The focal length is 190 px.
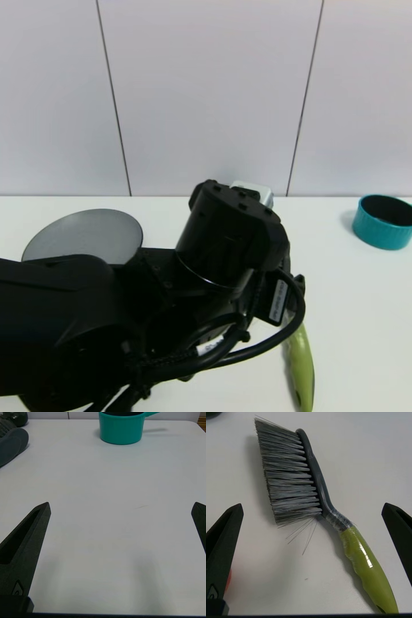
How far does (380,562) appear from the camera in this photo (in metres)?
0.24

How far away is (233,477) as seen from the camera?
269mm

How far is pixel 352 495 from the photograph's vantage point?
0.28 m

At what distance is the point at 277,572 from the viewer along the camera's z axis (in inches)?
8.81

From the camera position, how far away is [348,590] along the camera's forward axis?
224mm

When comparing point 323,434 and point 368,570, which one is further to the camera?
point 323,434

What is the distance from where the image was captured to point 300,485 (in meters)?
0.24

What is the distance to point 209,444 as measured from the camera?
28.8 centimetres

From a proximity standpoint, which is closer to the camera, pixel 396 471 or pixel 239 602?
pixel 239 602

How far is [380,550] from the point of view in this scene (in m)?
0.25

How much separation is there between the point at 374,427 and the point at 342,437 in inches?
2.61

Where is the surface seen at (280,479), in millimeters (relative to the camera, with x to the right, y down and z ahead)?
(-36, -44, 231)

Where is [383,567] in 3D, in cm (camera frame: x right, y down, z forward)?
(9.5, 6.8, 23.8)

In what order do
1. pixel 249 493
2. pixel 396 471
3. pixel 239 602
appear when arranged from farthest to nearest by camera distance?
pixel 396 471 → pixel 249 493 → pixel 239 602

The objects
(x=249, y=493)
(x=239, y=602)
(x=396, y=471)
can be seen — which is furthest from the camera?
(x=396, y=471)

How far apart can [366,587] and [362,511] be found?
10.3cm

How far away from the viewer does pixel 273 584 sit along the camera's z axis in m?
0.22

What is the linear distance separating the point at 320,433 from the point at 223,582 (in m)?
0.30

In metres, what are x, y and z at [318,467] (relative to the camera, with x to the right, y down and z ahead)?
(0.013, -0.063, 0.251)

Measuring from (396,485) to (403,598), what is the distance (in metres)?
0.16

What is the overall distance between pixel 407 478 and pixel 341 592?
0.21m

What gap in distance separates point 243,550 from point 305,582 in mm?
87

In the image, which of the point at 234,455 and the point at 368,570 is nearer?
the point at 368,570
